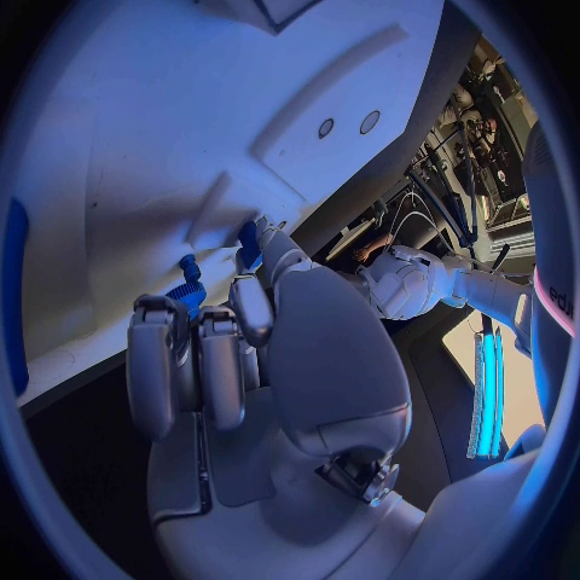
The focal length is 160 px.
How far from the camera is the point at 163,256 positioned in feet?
0.309

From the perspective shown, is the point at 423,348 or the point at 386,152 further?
the point at 423,348

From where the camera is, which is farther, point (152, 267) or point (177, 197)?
point (152, 267)

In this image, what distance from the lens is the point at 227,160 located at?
7.3 cm

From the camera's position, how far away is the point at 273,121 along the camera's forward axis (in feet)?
0.221

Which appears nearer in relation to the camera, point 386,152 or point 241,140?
point 241,140

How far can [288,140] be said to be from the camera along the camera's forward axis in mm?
76

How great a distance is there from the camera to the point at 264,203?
119mm

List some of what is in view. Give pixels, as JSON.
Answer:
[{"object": "board", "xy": [145, 132]}]

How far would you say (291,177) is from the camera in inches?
4.25

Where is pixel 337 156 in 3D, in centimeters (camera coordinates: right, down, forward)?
(4.6, -9.3, 12.0)

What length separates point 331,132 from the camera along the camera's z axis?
0.087 m

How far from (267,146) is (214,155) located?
2.8cm

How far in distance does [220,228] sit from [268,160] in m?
0.050

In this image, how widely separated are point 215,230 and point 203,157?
0.046 m

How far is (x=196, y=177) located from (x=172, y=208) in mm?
20

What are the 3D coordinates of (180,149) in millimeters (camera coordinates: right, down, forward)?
(-44, -48, 50)

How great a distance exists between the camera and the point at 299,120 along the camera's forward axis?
6.7 cm
